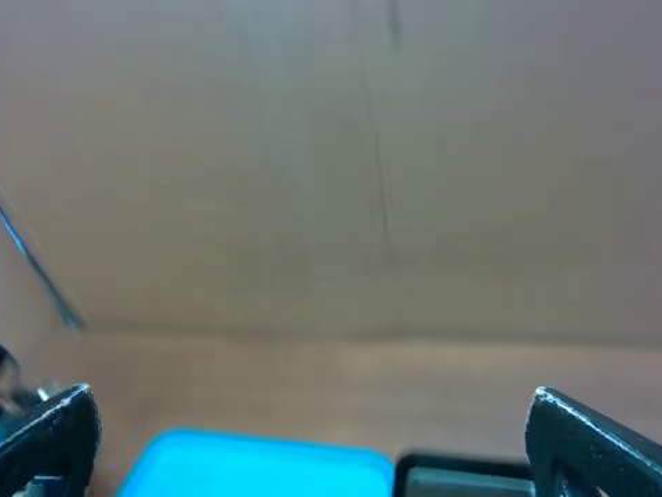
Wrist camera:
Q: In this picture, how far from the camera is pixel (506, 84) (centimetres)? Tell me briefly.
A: Pixel (506, 84) sits about 57.0 cm away.
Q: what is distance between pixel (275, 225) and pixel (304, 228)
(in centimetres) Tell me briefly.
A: Straight line: 5.2 cm.
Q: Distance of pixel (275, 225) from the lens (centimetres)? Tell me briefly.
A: 77.4 cm.
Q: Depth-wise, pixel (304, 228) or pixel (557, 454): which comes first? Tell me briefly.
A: That's pixel (557, 454).
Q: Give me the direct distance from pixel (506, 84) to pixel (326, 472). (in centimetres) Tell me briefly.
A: The distance is about 58.3 cm.
